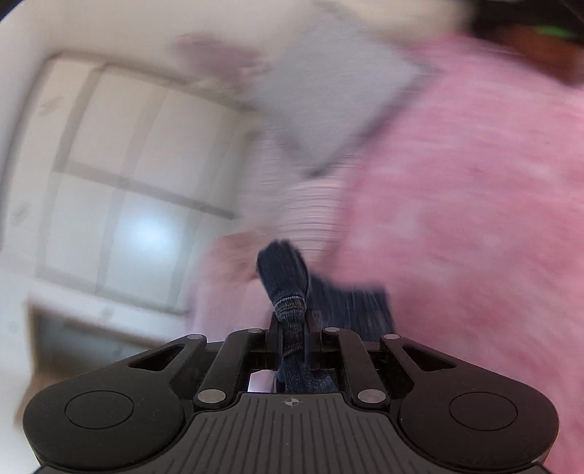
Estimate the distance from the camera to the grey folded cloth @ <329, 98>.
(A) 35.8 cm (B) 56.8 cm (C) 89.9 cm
(B)
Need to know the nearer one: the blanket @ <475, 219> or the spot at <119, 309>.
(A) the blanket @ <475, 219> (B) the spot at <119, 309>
(A)
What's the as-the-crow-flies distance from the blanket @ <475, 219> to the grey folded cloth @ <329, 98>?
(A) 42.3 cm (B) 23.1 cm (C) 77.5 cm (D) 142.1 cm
(A)
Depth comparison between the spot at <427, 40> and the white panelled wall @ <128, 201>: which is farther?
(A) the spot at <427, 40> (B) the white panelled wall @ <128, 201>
(B)
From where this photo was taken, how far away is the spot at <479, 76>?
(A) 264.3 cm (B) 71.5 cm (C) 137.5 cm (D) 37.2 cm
(D)
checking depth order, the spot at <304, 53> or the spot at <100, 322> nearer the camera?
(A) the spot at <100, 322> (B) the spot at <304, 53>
(B)
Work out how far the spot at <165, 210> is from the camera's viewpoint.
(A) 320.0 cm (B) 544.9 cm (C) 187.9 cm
(C)
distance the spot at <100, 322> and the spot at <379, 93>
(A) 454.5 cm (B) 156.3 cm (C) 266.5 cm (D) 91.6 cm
(C)
